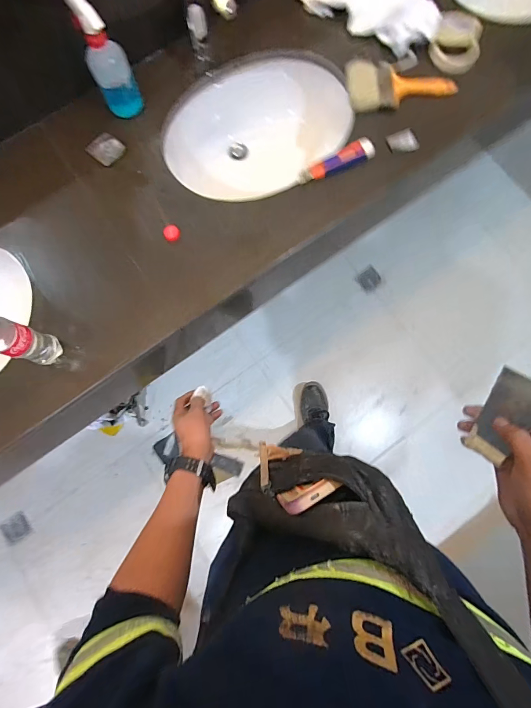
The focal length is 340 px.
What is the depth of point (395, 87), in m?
0.693
